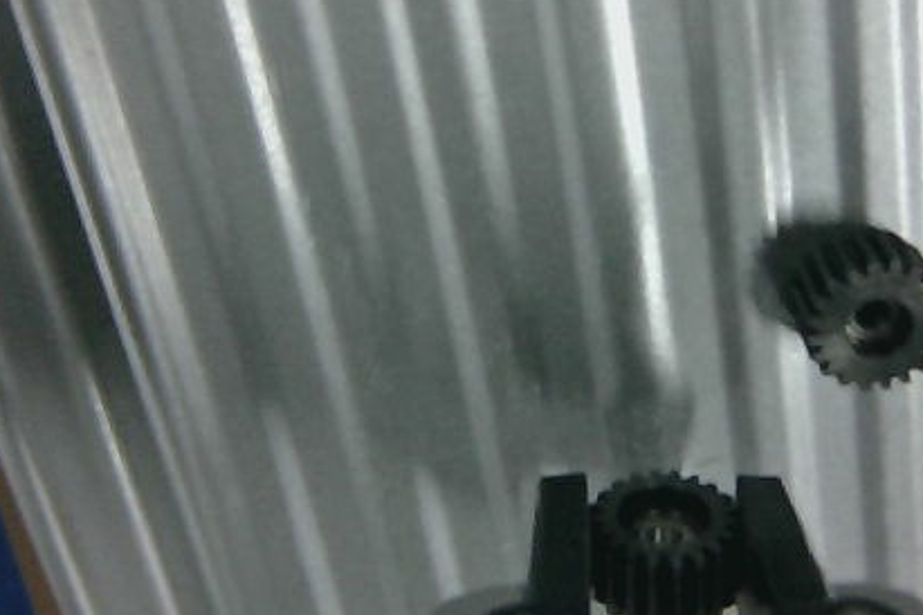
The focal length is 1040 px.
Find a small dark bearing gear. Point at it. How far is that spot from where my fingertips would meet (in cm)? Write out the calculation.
Where the fingertips would meet: at (660, 542), depth ≈ 16.0 cm
Small dark bearing gear: at (665, 526), depth ≈ 14.3 cm
Ahead = object depth - fingertip depth = 14.3 - 16.0 = -1.7 cm
Right of the fingertips ≈ -0.1 cm
Down from the fingertips ≈ -0.8 cm
Distance = sqrt(ahead^2 + right^2 + down^2) = sqrt((-1.7)^2 + (-0.1)^2 + (-0.8)^2) = 1.9 cm
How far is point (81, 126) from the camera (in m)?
0.143
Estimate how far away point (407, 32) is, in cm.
14.2
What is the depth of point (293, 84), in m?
0.143
